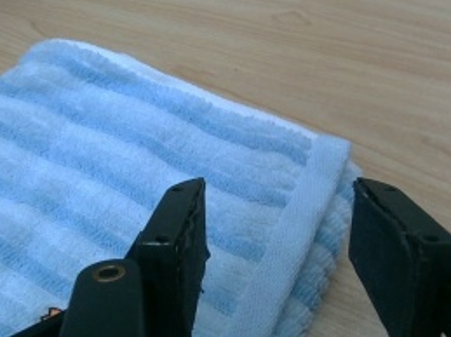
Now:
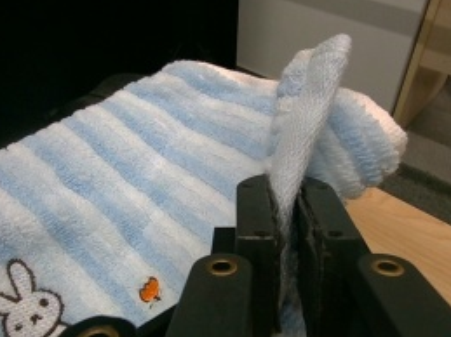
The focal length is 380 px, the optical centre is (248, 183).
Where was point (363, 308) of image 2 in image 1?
on the gripper
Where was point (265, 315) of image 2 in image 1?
on the gripper
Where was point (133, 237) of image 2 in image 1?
moved
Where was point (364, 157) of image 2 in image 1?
moved
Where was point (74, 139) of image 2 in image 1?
moved
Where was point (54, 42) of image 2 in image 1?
out of view
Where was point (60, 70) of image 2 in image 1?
out of view
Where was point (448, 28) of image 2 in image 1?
out of view
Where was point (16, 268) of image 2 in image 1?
out of view
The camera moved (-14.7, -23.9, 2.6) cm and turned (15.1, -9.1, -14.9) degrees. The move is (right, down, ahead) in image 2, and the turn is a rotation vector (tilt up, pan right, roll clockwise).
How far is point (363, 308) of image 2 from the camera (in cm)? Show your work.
In image 1: it moves with the camera, so can't triangulate
Depth ~ 6.6 cm
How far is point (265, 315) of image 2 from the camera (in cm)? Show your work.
In image 1: it moves with the camera, so can't triangulate
Depth ~ 7.8 cm
